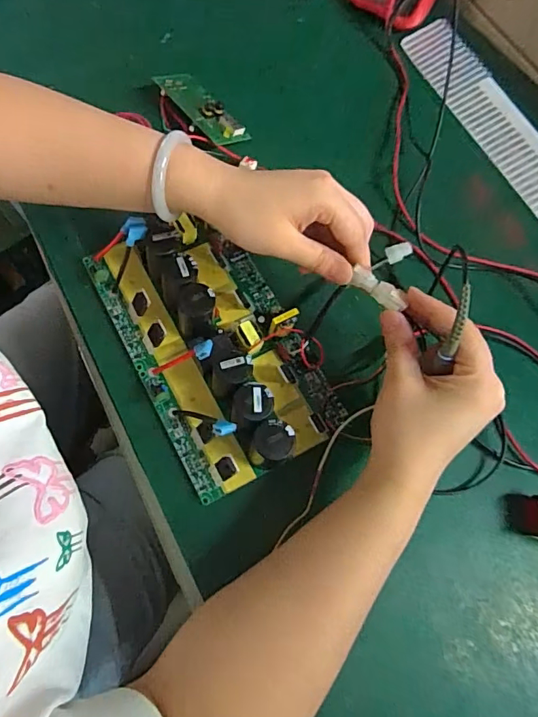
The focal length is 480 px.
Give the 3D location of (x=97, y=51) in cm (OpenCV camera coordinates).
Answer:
(-20.0, -35.1, 52.7)

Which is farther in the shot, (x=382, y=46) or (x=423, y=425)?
(x=382, y=46)

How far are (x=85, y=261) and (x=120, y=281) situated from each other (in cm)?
4.2

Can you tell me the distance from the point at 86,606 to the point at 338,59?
23.24 inches

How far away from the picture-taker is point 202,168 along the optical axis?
33.0 centimetres

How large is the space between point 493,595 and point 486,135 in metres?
0.445

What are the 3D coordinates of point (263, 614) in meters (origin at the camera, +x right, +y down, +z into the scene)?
(-0.006, 0.161, 0.302)

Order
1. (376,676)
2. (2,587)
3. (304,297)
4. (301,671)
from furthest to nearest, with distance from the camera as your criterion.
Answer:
(304,297) → (376,676) → (301,671) → (2,587)

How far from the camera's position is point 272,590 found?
30.7 cm

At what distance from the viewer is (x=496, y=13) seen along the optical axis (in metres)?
0.554

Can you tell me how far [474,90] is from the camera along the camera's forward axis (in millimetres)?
546

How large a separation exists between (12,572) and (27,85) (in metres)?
0.318

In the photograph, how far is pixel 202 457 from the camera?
1.228 feet

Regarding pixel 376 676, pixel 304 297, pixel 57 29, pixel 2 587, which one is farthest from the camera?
pixel 57 29

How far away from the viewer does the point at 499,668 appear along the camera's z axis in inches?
14.12

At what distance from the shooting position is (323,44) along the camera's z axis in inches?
21.82

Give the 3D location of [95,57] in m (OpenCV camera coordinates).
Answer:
(-0.199, -0.342, 0.522)

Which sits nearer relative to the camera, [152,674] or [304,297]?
[152,674]

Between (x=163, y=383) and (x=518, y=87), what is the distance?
0.503 meters

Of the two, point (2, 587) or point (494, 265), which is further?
point (494, 265)

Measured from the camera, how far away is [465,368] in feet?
1.024

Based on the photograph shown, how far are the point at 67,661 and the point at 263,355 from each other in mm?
259

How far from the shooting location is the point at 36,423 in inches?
12.01
